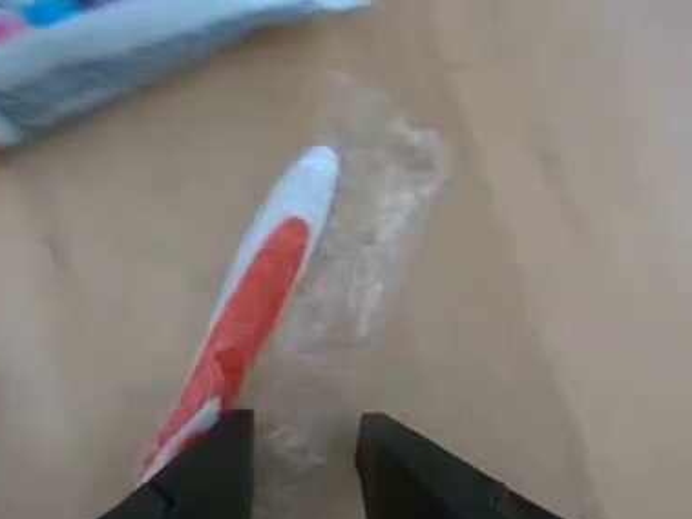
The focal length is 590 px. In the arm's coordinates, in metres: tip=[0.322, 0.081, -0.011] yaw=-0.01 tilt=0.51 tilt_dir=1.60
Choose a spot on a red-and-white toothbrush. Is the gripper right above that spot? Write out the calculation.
Red-and-white toothbrush: at (252, 302)
Spot straight below the gripper: (320, 434)
Gap right in the image ≈ -0.012 m
Gap up in the image ≈ 0.024 m
Image right, in the arm's axes = (cos(yaw), sin(yaw)) = (cos(-0.01), sin(-0.01)) = (1.000, -0.010)
Image up, in the arm's axes = (-sin(yaw), cos(yaw)) = (0.010, 1.000)
Move = gap right × image right + gap up × image up = -0.012 × (1.000, -0.010) + 0.024 × (0.010, 1.000) = (-0.012, 0.024) m
New position = tip + move = (0.322, 0.081) + (-0.012, 0.024) = (0.310, 0.105) m
Length of the move = √((-0.012)² + 0.024²) = 0.027 m
Lined up (within 0.02 m)? 0.027 ≥ 0.02, so no
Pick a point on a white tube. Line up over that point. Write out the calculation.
White tube: at (52, 64)
Spot straight below the gripper: (320, 434)
Gap right in the image ≈ -0.048 m
Gap up in the image ≈ 0.063 m
Image right, in the arm's axes = (cos(yaw), sin(yaw)) = (cos(-0.01), sin(-0.01)) = (1.000, -0.010)
Image up, in the arm's axes = (-sin(yaw), cos(yaw)) = (0.010, 1.000)
Move = gap right × image right + gap up × image up = -0.048 × (1.000, -0.010) + 0.063 × (0.010, 1.000) = (-0.047, 0.063) m
New position = tip + move = (0.322, 0.081) + (-0.047, 0.063) = (0.275, 0.144) m
Length of the move = √((-0.047)² + 0.063²) = 0.079 m
Already lined up (within 0.02 m)? 0.079 ≥ 0.02, so no
